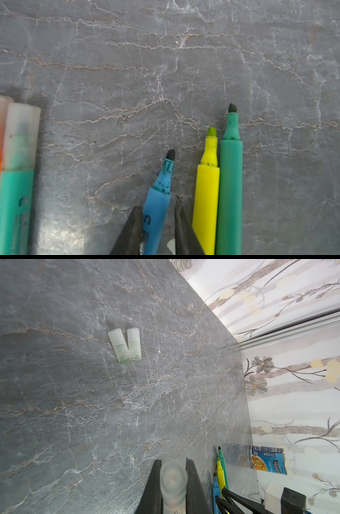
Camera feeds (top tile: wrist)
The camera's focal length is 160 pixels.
> How far into the scene is the uncapped blue pen @ (163, 180), counting from the camera in mm?
101
> Where do I need to move, side to side and up and down, to be pointing at the translucent cap @ (21, 135) in mm?
left 75 / up 42
> lateral delta fingertips to the uncapped blue pen @ (163, 180)
In mm, please.
right 6
> how far forward must the claw go to be level with the translucent cap @ (21, 135)
In mm, please.
17
